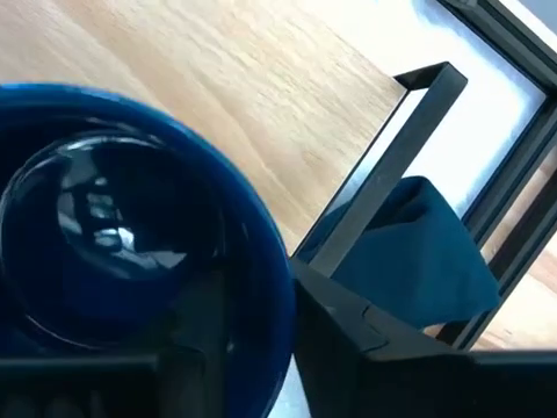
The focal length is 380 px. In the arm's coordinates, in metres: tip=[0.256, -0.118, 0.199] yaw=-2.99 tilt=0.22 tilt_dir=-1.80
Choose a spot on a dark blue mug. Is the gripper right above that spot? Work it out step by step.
Dark blue mug: at (80, 233)
Where the gripper would land: (264, 272)
Gap right in the picture ≈ -0.060 m
Gap up in the picture ≈ 0.007 m
Picture right, in the arm's axes = (cos(yaw), sin(yaw)) = (cos(-2.99), sin(-2.99)) = (-0.989, -0.151)
Picture up, in the arm's axes = (-sin(yaw), cos(yaw)) = (0.151, -0.989)
Move = gap right × picture right + gap up × picture up = -0.060 × (-0.989, -0.151) + 0.007 × (0.151, -0.989) = (0.060, 0.002) m
New position = tip + move = (0.256, -0.118) + (0.060, 0.002) = (0.316, -0.116) m
Distance to move = √(0.060² + 0.002²) = 0.060 m
Lined up (within 0.02 m)? 0.060 ≥ 0.02, so no
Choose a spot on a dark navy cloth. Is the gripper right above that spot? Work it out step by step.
Dark navy cloth: at (417, 257)
Where the gripper would land: (264, 272)
Gap right in the picture ≈ 0.148 m
Gap up in the picture ≈ -0.046 m, after correcting for the viewing angle (in raw pixels, the point is above the landing spot)
Picture right, in the arm's axes = (cos(yaw), sin(yaw)) = (cos(-2.99), sin(-2.99)) = (-0.989, -0.151)
Picture up, in the arm's axes = (-sin(yaw), cos(yaw)) = (0.151, -0.989)
Move = gap right × picture right + gap up × picture up = 0.148 × (-0.989, -0.151) + (-0.046) × (0.151, -0.989) = (-0.153, 0.023) m
New position = tip + move = (0.256, -0.118) + (-0.153, 0.023) = (0.103, -0.095) m
Distance to move = √((-0.153)² + 0.023²) = 0.155 m
Lined up (within 0.02 m)? 0.155 ≥ 0.02, so no
